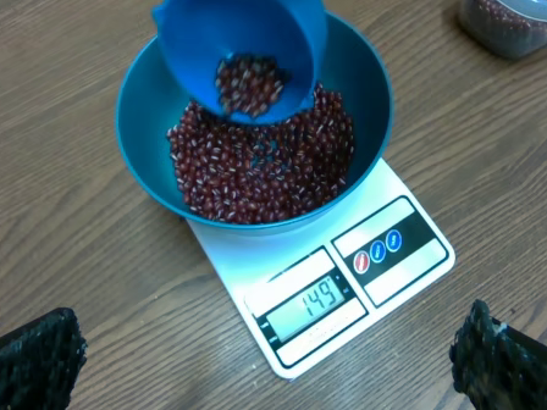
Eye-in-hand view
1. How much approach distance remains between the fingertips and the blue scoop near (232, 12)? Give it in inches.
5.9 in ahead.
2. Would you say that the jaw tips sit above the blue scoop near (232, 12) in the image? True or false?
False.
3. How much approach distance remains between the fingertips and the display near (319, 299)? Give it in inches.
5.5 in ahead.
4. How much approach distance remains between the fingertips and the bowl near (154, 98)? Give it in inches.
8.0 in ahead.
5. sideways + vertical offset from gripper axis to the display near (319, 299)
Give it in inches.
The alignment correction needed for the display near (319, 299) in the gripper's frame is 1.2 in to the right and 4.5 in down.
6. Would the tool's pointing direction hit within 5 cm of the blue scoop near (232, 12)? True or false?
False
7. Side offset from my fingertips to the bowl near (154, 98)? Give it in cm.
Something like 8.4 cm to the left.
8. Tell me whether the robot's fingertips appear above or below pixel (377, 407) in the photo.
In the photo, the robot's fingertips are above pixel (377, 407).
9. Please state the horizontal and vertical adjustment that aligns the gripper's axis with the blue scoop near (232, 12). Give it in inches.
The gripper should go 0.9 in to the left and 2.6 in up.
